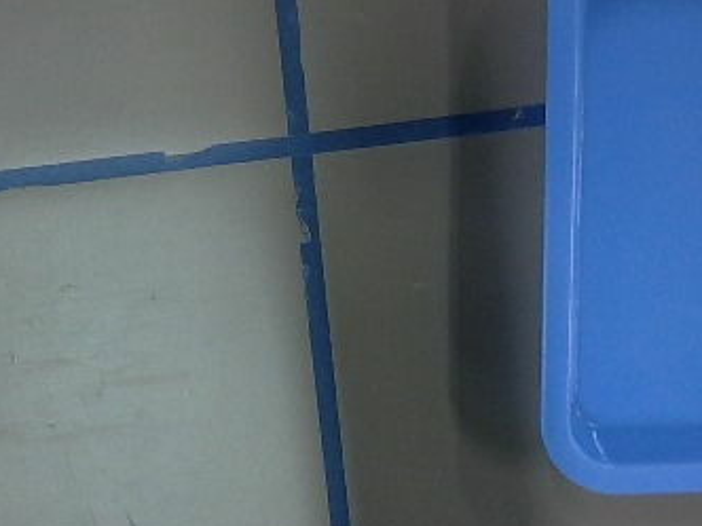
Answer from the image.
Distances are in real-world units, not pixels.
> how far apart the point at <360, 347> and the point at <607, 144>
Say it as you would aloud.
fifteen centimetres
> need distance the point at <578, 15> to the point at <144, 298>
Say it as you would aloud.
twenty-three centimetres
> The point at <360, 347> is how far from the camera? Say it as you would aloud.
forty-eight centimetres
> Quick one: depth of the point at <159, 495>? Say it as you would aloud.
forty-eight centimetres
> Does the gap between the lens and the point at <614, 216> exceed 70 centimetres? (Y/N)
N
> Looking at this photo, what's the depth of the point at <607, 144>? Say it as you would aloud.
forty-eight centimetres
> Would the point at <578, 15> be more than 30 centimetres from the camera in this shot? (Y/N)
Y
